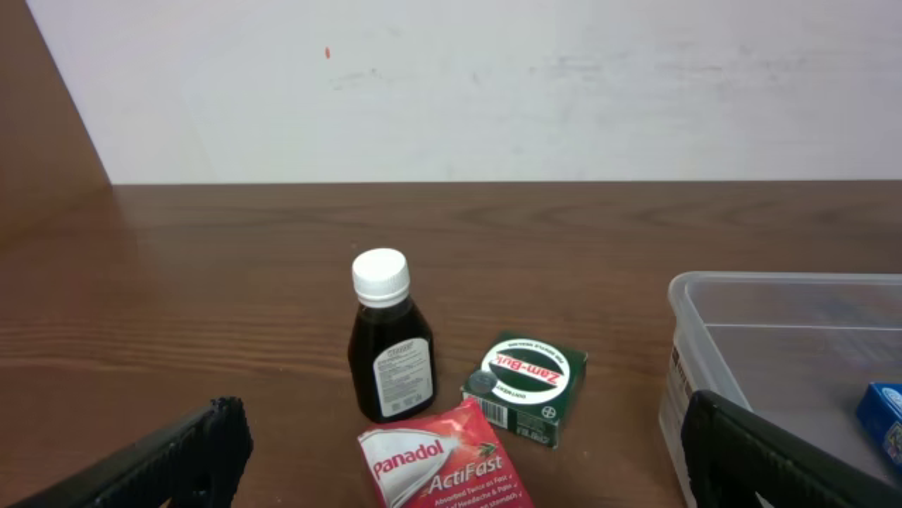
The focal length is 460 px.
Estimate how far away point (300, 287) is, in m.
0.424
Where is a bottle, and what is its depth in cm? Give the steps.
Position in the image: (389, 347)
Edges: (351, 338), (429, 331)
Apparent size = √((429 − 351)² + (338 − 331)²) = 78 px
Actual size ≈ 4.6 cm
Distance = focal length × actual size ÷ apparent size = 460 × 4.6 ÷ 78 = 27.1 cm
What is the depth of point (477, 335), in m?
0.361
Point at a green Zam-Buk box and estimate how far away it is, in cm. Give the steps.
Position in the image: (524, 381)
Edges: (481, 365), (574, 402)
Apparent size = √((574 − 481)² + (402 − 365)²) = 100 px
Actual size ≈ 6.1 cm
Distance = focal length × actual size ÷ apparent size = 460 × 6.1 ÷ 100 = 28.1 cm
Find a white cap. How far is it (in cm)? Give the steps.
Position in the image: (381, 265)
Edges: (381, 249), (381, 306)
Apparent size = 306 − 249 = 57 px
Actual size ≈ 3.3 cm
Distance = focal length × actual size ÷ apparent size = 460 × 3.3 ÷ 57 = 26.6 cm
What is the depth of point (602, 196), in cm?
56.1
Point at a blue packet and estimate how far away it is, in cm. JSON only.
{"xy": [878, 411], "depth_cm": 25.7}
